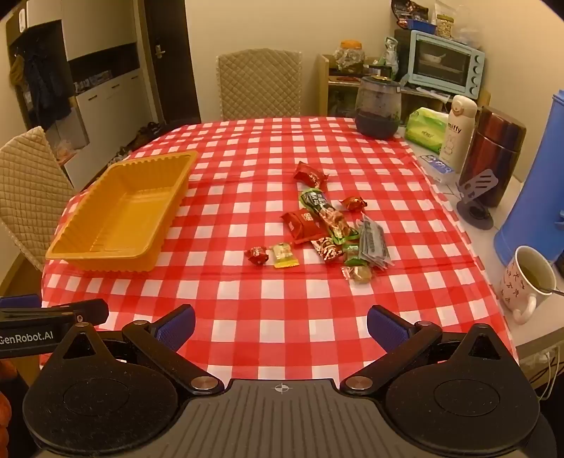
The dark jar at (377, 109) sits 57.3 centimetres from the camera.
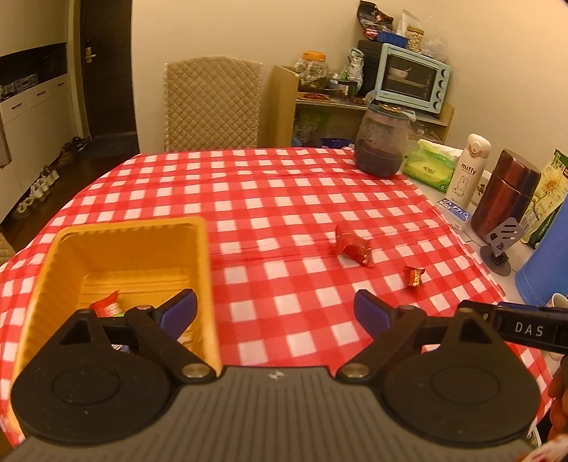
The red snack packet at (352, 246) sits 37.4 centimetres from the camera.
